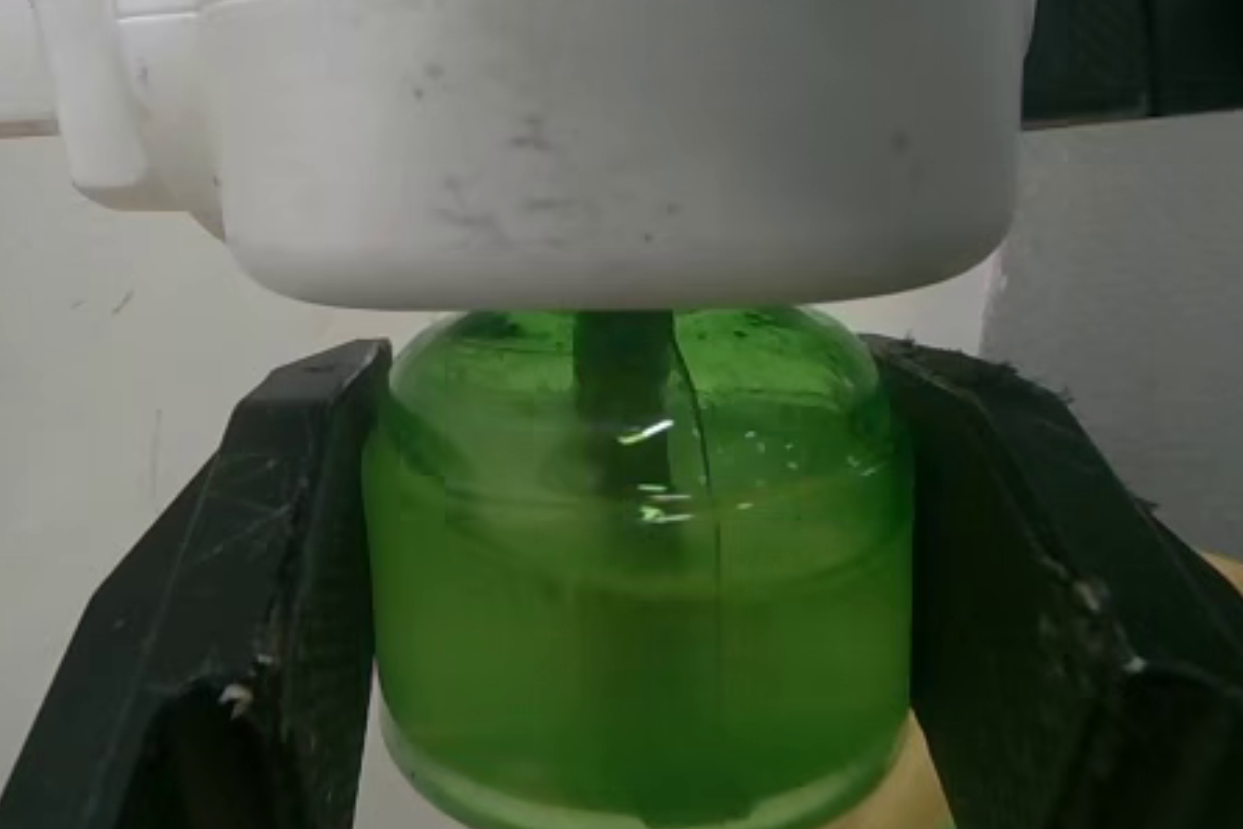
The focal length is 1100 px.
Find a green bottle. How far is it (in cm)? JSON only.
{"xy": [643, 563], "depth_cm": 6.8}
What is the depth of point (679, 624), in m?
0.068
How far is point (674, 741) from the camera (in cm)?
7.0
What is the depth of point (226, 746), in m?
0.060
